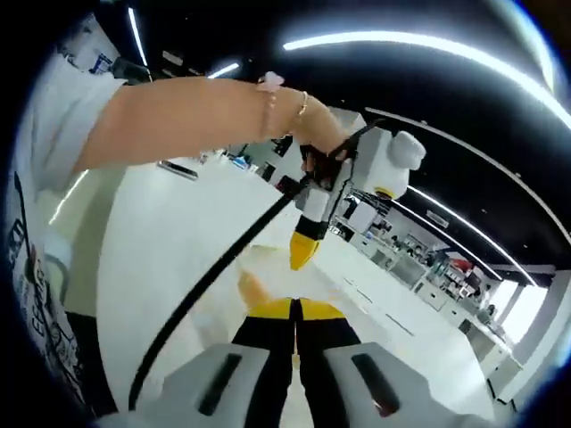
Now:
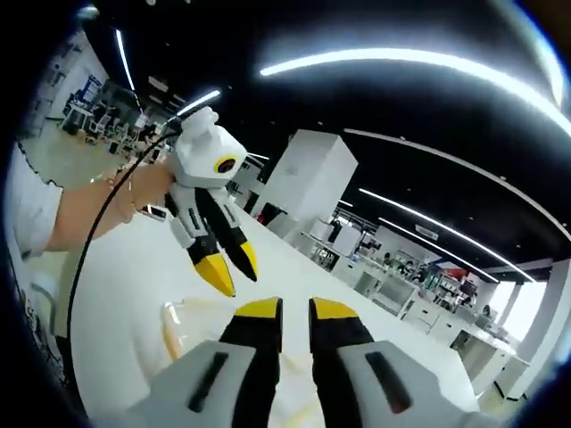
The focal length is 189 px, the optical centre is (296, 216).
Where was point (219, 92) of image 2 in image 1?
[238, 65]
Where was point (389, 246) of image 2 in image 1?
[399, 229]
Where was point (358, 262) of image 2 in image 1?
[371, 240]
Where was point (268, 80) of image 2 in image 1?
[290, 55]
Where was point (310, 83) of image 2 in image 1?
[334, 60]
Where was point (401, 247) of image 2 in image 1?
[410, 231]
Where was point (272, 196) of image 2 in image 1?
[290, 169]
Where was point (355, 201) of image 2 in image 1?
hidden
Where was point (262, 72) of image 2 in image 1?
[286, 46]
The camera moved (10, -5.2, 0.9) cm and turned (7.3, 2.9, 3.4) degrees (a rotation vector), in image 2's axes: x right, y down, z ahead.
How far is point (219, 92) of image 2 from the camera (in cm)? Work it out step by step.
Same point in image 1: (238, 65)
Lens distortion: too large to triangulate
Estimated depth ≈ 326.7 cm
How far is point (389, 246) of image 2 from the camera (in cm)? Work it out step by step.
Same point in image 1: (399, 229)
Lens distortion: too large to triangulate
Estimated depth ≈ 471.6 cm
